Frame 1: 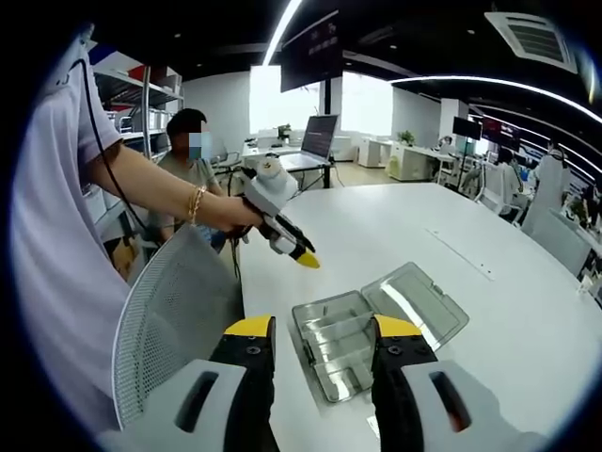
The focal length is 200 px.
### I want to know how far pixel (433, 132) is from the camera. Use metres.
5.10 metres

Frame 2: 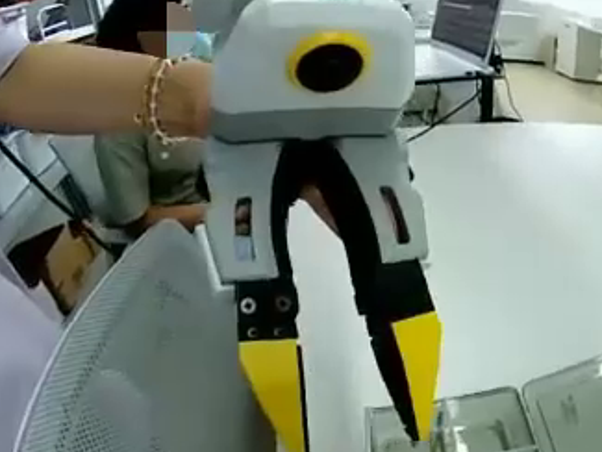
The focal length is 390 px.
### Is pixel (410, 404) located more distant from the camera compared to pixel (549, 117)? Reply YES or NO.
NO

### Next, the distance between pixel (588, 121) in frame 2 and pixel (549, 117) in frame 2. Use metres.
0.38 metres

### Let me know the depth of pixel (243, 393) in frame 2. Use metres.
0.33 metres

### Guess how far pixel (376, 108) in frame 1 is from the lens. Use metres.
4.45 metres

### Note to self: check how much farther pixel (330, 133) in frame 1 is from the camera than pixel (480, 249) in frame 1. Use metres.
0.39 metres

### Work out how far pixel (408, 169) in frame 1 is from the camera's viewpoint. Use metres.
3.72 metres

